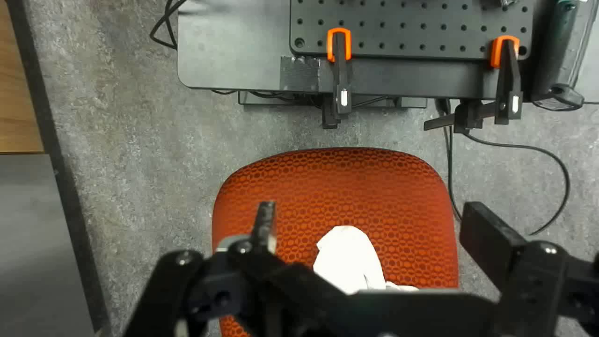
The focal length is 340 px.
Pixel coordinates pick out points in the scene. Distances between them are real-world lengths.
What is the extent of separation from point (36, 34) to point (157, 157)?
23.24 inches

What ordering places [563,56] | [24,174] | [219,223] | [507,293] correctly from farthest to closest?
1. [24,174]
2. [219,223]
3. [563,56]
4. [507,293]

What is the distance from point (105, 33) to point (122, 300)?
963mm

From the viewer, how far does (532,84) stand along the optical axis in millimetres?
454

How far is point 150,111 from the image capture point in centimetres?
123.4

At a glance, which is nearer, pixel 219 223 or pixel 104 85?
pixel 219 223

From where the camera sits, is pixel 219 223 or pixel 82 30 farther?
pixel 82 30

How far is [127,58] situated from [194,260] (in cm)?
132.1

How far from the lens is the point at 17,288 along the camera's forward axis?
3.095 feet

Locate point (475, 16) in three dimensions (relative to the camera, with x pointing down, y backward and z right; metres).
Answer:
(-0.198, -0.443, 0.225)

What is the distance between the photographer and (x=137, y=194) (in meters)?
1.25

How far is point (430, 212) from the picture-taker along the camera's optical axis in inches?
27.70

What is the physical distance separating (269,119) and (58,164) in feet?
2.47

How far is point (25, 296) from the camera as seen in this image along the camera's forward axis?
959 mm

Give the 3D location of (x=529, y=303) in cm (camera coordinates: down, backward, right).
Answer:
(3.2, -8.2, 5.5)

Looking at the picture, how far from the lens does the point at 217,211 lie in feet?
2.53

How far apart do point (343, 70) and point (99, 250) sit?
3.972ft

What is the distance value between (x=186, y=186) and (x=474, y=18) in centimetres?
106.6

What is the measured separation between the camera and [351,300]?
0.08 meters

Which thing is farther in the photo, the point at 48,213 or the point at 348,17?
the point at 48,213

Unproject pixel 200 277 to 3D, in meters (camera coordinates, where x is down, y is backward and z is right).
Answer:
(0.033, -0.106, -0.031)

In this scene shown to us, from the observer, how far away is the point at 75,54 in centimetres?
121.0

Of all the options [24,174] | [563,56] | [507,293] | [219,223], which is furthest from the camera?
[24,174]
